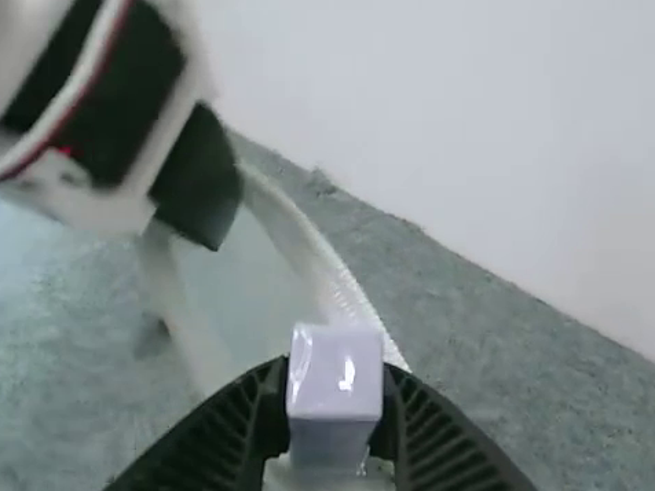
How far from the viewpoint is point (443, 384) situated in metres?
0.37

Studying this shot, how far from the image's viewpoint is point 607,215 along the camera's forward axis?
1.383 feet

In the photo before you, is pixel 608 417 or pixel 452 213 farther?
pixel 452 213

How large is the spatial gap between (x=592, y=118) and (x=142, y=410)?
0.33 metres

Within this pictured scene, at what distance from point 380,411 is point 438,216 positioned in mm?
415

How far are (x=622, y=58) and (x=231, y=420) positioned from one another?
36.9cm

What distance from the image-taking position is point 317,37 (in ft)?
1.78

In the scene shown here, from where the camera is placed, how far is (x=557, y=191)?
44.2 centimetres

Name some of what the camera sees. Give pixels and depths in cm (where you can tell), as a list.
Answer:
- pouch (308,259)
- eraser-like block (336,384): 11.4 cm

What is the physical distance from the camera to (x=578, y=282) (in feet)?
1.48

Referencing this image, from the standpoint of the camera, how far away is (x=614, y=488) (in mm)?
323

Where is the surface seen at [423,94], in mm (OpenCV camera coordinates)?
(76, -121, 492)

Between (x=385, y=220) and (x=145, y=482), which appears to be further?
(x=385, y=220)

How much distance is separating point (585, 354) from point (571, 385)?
0.03 meters

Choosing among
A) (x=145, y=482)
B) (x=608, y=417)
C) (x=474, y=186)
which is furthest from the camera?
(x=474, y=186)

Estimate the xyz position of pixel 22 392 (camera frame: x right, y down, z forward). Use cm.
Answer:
(-16.3, 7.9, 34.6)

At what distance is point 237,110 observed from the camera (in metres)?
0.63

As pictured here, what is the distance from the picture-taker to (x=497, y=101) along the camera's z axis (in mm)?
451
